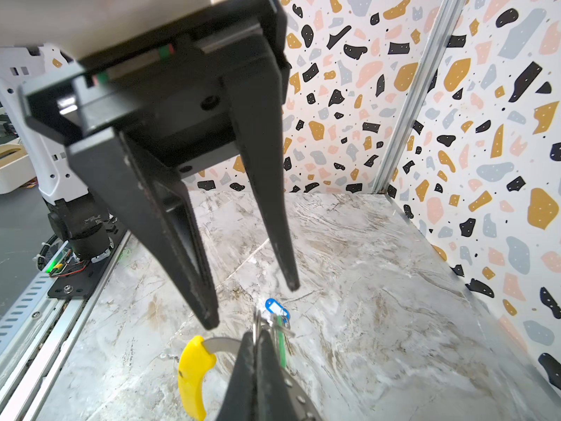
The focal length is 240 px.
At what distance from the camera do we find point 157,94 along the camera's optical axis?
0.076 metres

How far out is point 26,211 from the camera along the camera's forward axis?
0.519 metres

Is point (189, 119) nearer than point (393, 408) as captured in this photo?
Yes

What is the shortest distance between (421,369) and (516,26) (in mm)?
590

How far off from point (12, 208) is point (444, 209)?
3.492ft

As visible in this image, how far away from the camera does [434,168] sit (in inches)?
25.49

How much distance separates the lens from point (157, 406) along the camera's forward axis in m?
0.295

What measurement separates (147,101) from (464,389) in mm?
519

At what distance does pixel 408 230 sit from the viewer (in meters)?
0.663

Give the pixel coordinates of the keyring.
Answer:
(276, 309)

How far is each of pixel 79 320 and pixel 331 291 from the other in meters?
0.444

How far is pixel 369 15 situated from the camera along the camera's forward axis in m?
0.584

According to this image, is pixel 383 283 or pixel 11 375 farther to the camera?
pixel 383 283

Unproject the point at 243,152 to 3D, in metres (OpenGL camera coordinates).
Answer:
(-0.014, 0.020, -0.086)

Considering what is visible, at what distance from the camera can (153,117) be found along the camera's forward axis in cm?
8.0

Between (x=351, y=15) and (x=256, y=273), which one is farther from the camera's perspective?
(x=351, y=15)

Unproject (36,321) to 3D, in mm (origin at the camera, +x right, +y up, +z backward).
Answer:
(-393, -168, -340)

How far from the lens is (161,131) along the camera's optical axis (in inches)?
3.48
